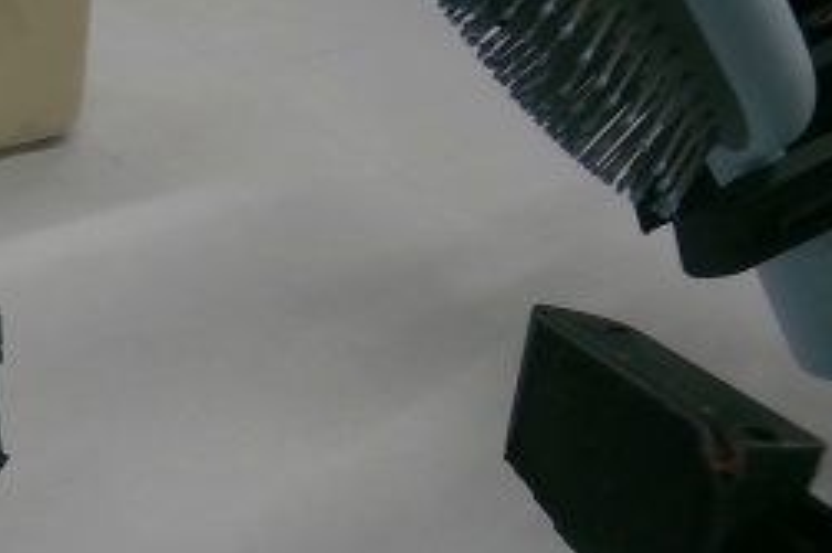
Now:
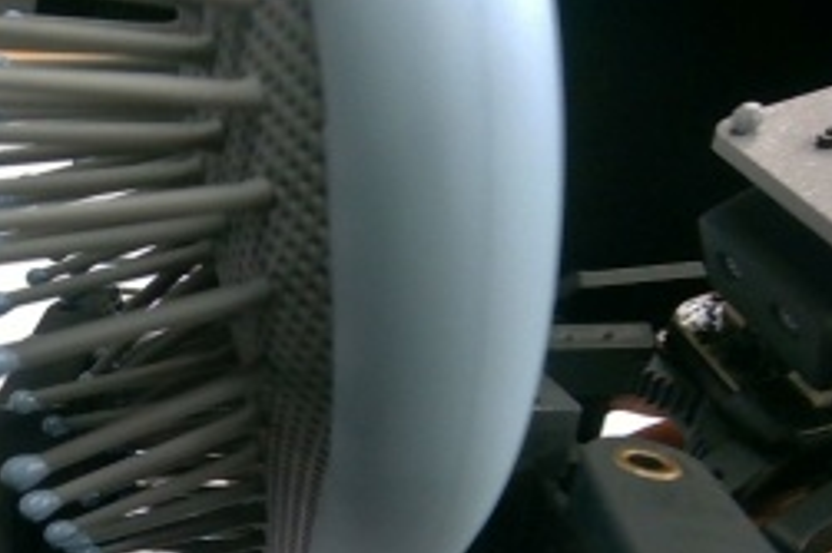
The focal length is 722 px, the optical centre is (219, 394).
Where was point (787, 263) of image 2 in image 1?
out of view
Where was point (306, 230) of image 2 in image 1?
out of view
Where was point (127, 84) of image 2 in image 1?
out of view
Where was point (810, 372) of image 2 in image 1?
out of view
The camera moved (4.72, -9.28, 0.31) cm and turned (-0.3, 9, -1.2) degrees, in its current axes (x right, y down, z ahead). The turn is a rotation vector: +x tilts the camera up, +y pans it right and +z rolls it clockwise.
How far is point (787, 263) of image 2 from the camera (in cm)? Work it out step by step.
In image 1: out of view, so can't triangulate
Depth ≈ 15.8 cm
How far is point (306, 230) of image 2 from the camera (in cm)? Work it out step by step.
In image 1: out of view, so can't triangulate
Depth ≈ 5.8 cm
